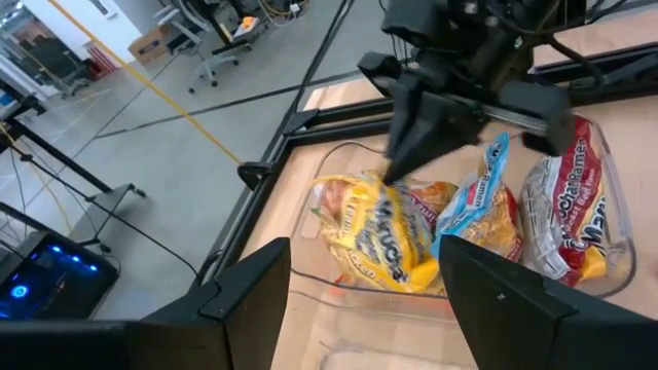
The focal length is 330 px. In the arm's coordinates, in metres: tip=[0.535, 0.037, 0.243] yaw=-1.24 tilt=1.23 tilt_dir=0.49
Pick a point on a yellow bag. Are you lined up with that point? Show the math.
Yellow bag: pixel (382, 235)
Going straight down, the gripper lands: below the picture
Offset right in the picture ≈ -0.021 m
Offset up in the picture ≈ 0.114 m
Picture right, in the arm's axes = (cos(yaw), sin(yaw)) = (cos(-1.24), sin(-1.24)) = (0.325, -0.946)
Picture up, in the arm's axes = (-sin(yaw), cos(yaw)) = (0.946, 0.325)
Move = offset right × picture right + offset up × picture up = -0.021 × (0.325, -0.946) + 0.114 × (0.946, 0.325) = (0.101, 0.057) m
Target = tip + move = (0.535, 0.037) + (0.101, 0.057) = (0.636, 0.094) m
Length of the move = √(0.101² + 0.057²) = 0.116 m
Lined up (within 0.02 m)? 0.116 ≥ 0.02, so no
